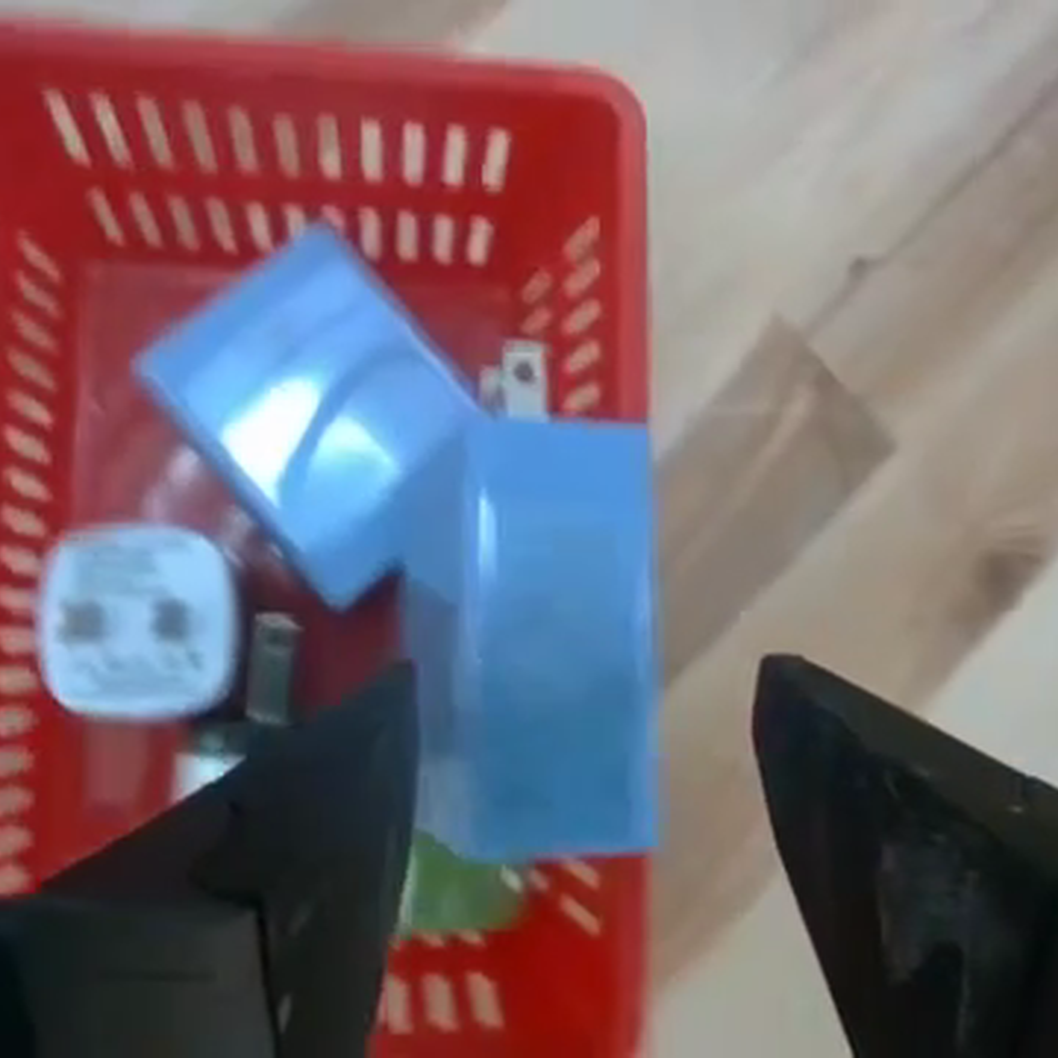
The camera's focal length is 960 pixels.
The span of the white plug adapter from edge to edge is 1.2 inches.
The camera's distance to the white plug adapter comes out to 5.9 inches.
